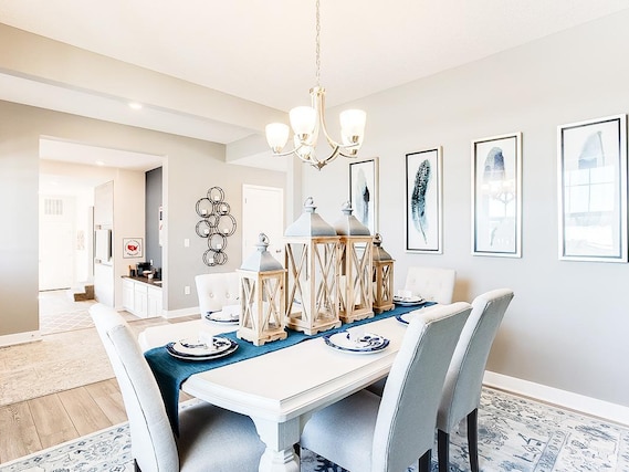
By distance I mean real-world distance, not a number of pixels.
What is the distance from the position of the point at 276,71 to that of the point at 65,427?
3112 millimetres

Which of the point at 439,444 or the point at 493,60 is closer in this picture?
the point at 439,444

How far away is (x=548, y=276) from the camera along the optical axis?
2.68 meters

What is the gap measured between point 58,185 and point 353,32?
24.2ft

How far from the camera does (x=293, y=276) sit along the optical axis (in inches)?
67.3

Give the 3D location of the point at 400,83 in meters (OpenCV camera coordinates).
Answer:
(0.82, -1.46, 3.45)

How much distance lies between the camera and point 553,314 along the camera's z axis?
267 centimetres

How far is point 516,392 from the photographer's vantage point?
111 inches

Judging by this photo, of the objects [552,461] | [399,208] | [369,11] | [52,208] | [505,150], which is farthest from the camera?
[52,208]

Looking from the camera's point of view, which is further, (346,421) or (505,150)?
(505,150)

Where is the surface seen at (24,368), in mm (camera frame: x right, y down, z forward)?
(-2632, 1205, 3141)

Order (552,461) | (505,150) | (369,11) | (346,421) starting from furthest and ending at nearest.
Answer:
1. (505,150)
2. (369,11)
3. (552,461)
4. (346,421)

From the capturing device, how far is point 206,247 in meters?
5.56

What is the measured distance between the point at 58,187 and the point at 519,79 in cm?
868

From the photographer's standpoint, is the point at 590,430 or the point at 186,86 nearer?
the point at 590,430

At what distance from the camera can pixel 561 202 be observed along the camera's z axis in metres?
2.59

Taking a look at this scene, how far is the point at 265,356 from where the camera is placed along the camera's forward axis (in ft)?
4.73

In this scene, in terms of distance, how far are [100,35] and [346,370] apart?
2838 millimetres

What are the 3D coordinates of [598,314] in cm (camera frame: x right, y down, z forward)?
(190, 53, 248)

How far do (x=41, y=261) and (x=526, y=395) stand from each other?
9.81 meters

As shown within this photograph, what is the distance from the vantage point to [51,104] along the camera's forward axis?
12.5 feet

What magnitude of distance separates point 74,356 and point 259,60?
3356 millimetres

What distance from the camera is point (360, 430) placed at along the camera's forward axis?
1389mm
